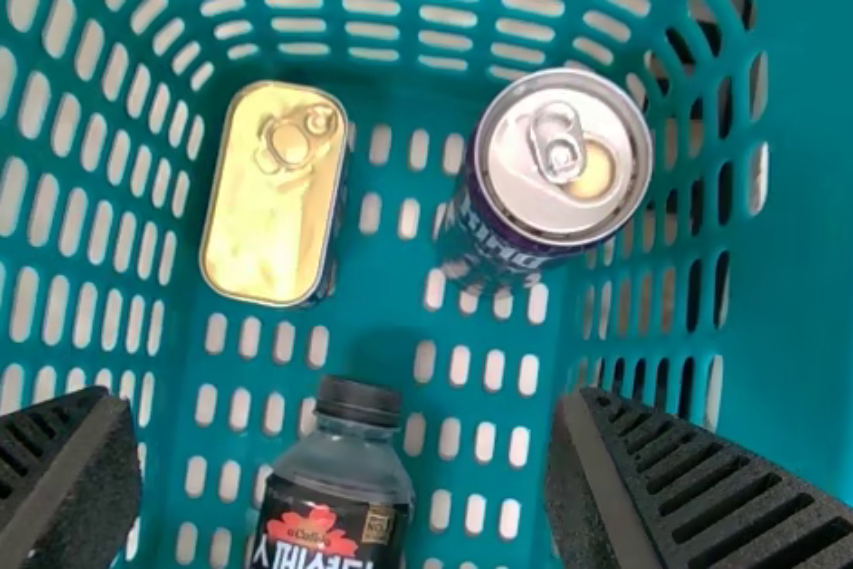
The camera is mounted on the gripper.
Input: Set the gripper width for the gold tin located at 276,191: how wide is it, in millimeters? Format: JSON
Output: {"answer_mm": 58}
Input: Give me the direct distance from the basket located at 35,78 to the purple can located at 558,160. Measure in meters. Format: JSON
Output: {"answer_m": 0.175}
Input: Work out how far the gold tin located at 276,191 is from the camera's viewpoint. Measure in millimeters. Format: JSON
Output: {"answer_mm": 321}
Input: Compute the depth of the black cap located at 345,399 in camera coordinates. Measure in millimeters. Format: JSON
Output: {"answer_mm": 312}
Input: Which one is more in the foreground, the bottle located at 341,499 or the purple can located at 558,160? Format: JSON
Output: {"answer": "purple can"}
